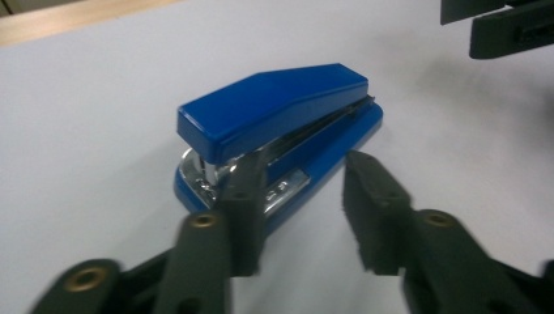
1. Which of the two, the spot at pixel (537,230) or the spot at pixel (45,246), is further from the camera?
the spot at pixel (537,230)
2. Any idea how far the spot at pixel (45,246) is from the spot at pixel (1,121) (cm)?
9.2 cm
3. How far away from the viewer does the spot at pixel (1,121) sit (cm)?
16.2 cm
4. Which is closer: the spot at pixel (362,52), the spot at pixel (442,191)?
the spot at pixel (442,191)
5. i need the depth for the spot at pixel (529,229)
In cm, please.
15.3 cm
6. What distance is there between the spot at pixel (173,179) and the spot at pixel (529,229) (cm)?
19.4 cm
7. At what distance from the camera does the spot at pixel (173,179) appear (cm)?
14.9 cm
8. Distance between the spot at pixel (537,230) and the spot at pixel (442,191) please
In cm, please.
5.1 cm
